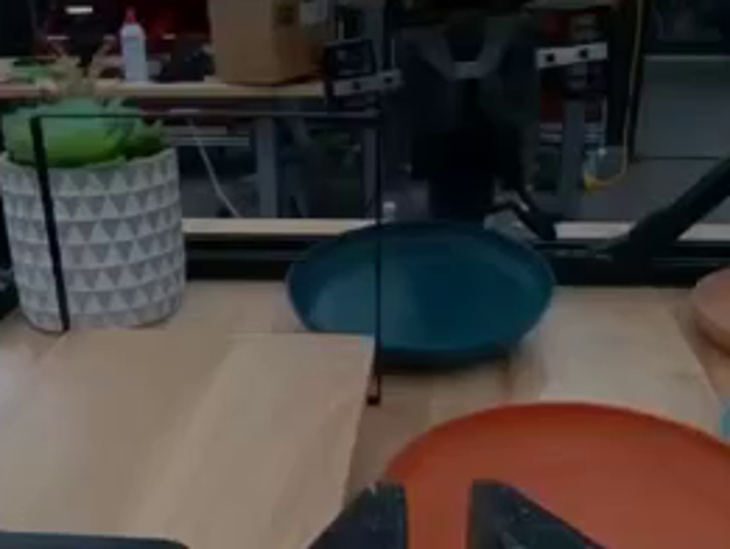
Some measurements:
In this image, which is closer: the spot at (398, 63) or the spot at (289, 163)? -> spot at (398, 63)
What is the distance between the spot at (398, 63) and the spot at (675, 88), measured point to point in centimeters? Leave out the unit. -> 440.4
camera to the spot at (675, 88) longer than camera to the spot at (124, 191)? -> yes
